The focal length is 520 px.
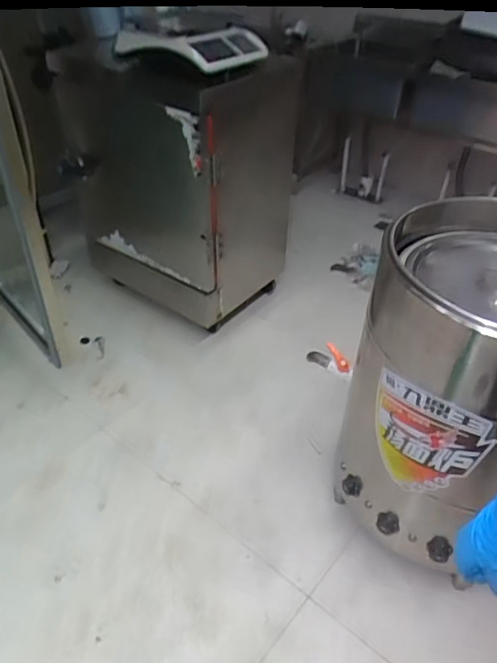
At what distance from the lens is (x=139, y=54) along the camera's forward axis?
1479 millimetres

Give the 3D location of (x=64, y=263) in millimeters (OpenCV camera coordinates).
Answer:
(-812, -300, 2291)

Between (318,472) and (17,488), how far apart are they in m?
0.837

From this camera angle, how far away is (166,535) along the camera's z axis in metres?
1.343

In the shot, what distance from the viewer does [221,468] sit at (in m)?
1.466

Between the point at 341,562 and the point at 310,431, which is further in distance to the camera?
the point at 310,431

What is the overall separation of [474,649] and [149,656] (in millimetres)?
717

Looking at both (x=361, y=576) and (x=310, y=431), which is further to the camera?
(x=310, y=431)

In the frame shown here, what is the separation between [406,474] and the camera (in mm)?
1068

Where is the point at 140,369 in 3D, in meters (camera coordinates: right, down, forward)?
(-0.366, 0.129, 1.756)

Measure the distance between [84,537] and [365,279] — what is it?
1505 millimetres

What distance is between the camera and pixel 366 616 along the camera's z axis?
120.4 cm

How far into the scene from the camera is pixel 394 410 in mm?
1028

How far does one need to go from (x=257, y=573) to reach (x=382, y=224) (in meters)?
2.038

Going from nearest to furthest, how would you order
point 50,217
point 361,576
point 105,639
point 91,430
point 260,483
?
point 105,639, point 361,576, point 260,483, point 91,430, point 50,217

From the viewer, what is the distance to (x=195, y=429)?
168.4 cm

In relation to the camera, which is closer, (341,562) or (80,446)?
(341,562)

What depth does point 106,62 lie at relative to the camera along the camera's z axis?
159.9 centimetres

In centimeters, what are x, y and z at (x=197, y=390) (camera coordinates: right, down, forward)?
(-17.1, 19.8, 173.8)

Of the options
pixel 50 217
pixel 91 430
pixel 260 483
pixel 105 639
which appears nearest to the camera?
pixel 105 639

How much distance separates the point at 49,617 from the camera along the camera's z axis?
1.167 meters

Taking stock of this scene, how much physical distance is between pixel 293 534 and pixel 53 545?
1.988 ft

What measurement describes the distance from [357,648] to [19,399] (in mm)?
1207
